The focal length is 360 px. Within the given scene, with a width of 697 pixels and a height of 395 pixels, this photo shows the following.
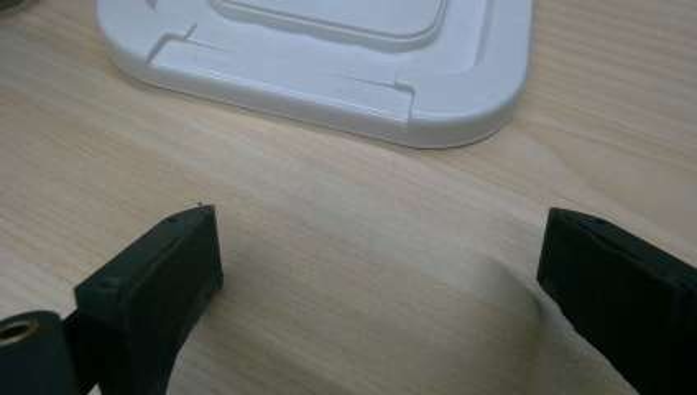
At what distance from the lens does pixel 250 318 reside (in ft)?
0.31

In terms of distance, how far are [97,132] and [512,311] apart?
14.3 cm

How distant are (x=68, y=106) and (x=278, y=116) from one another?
0.247 ft

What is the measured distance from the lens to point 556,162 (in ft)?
0.41

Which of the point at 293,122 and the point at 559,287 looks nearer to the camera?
the point at 559,287

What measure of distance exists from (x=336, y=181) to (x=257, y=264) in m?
0.04

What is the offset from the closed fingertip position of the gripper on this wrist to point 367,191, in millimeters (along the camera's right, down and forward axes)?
(-3, -8, 2)

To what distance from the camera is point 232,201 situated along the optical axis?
0.363ft

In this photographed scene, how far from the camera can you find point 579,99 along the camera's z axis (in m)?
0.14

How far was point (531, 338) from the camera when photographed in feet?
0.31

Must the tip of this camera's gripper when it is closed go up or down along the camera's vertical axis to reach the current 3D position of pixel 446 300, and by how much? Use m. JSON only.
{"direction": "down", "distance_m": 0.022}

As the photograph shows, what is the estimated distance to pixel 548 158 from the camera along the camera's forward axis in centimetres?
12.4

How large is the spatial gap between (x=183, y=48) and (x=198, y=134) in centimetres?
3.3

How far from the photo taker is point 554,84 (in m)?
0.14

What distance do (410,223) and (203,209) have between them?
0.197 ft

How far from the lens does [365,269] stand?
10.2cm

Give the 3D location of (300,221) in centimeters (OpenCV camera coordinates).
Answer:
(-1.4, 0.7, 10.8)

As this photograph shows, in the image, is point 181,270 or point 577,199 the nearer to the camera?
point 181,270

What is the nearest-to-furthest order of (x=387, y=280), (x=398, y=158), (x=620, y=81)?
(x=387, y=280), (x=398, y=158), (x=620, y=81)

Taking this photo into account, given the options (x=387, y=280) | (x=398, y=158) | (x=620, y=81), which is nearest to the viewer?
(x=387, y=280)

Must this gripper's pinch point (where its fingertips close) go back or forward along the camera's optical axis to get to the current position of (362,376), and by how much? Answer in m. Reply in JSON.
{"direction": "back", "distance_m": 0.024}

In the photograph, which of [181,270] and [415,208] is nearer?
[181,270]

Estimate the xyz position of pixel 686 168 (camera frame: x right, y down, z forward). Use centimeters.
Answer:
(11.8, -1.0, 12.4)

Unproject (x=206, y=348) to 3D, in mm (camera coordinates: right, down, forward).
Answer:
(-36, 38, 90)

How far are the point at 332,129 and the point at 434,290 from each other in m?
0.06

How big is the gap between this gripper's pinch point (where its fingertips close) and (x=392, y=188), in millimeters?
11

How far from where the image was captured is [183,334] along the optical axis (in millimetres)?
69
